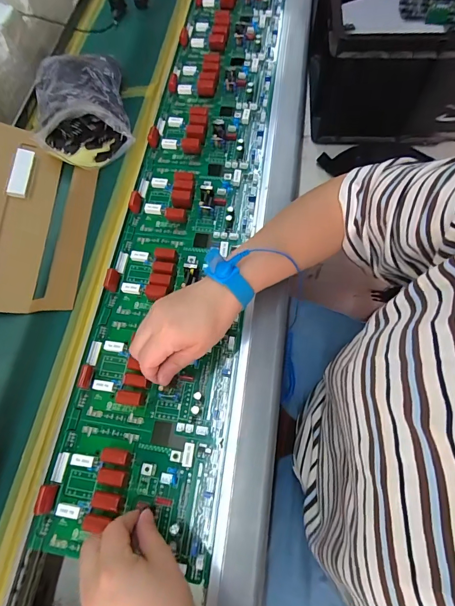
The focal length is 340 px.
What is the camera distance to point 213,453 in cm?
35.3

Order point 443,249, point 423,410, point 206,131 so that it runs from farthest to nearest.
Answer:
point 206,131, point 443,249, point 423,410

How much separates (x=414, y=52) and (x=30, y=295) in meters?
0.732

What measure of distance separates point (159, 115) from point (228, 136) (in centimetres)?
12.4

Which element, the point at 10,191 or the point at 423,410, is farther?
the point at 10,191

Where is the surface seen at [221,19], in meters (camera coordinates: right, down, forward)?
(-0.012, -0.492, 0.596)

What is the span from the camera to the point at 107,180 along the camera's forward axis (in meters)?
0.477

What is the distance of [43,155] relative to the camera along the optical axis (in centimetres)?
48.2

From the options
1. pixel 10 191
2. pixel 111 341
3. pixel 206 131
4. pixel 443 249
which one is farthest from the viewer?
pixel 206 131

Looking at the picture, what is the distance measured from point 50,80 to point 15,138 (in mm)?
97

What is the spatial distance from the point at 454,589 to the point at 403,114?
0.802 m

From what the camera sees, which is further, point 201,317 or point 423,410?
point 201,317

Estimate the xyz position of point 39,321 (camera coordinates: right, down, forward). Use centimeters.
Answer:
(-23.6, 2.3, 42.5)

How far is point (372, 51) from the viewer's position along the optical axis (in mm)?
606

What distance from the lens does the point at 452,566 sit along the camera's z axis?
0.187 meters

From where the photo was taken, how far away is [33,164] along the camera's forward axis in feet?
1.574

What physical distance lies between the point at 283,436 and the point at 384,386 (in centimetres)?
38.1

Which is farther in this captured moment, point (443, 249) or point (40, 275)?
point (40, 275)

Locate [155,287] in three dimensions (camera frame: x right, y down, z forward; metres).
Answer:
(-0.086, -0.018, 0.407)

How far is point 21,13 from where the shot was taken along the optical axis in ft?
1.849

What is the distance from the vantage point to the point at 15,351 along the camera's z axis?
16.26 inches

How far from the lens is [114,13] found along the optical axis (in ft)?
1.995

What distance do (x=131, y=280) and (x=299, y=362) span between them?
287 mm
